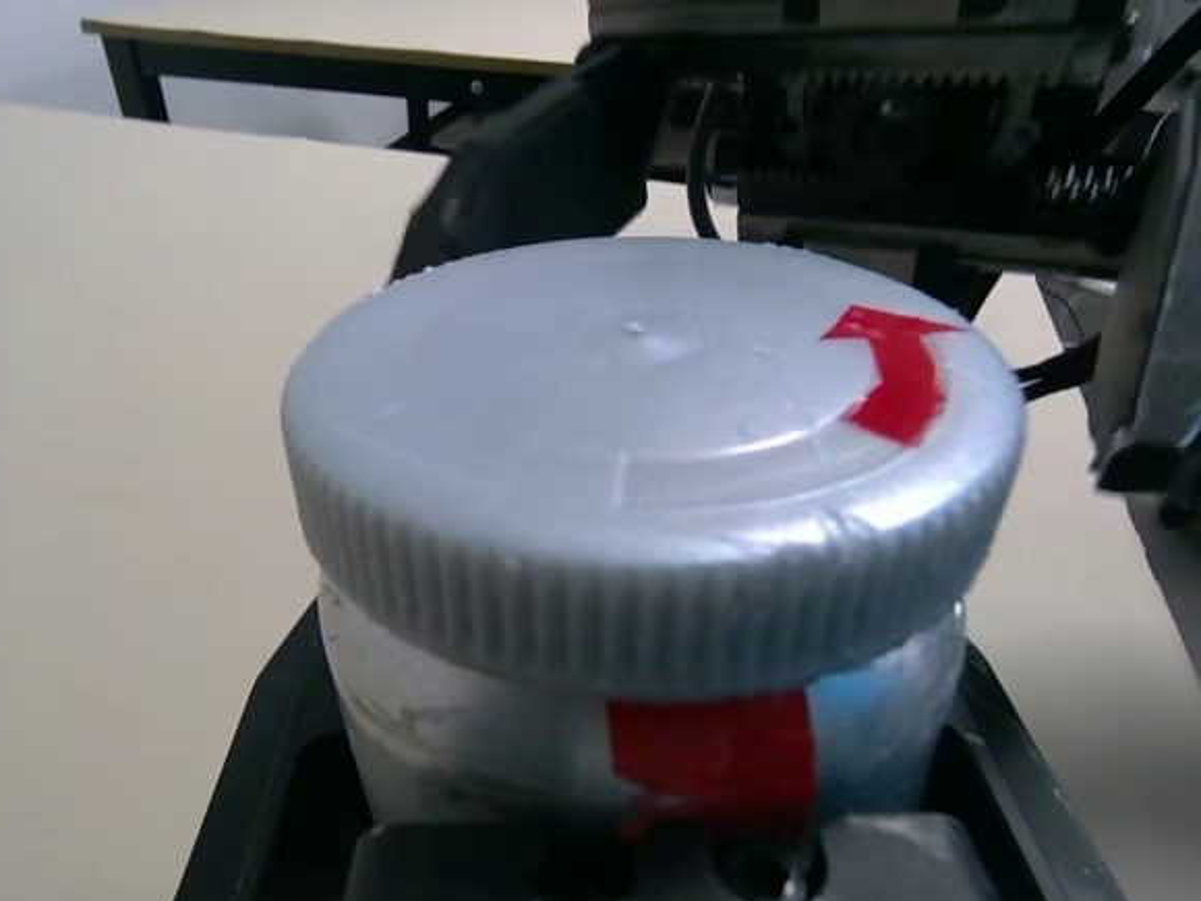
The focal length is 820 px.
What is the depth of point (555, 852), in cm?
6.2
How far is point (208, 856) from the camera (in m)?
0.069
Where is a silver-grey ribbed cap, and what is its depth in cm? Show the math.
Location: (628, 467)
Edges: (288, 450), (1010, 486)
Apparent size = √((1010 − 288)² + (486 − 450)²) = 723 px
True size ≈ 5.5 cm
Depth = focal length × true size ÷ apparent size = 820 × 5.5 ÷ 723 = 6.2 cm
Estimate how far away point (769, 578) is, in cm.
5.2
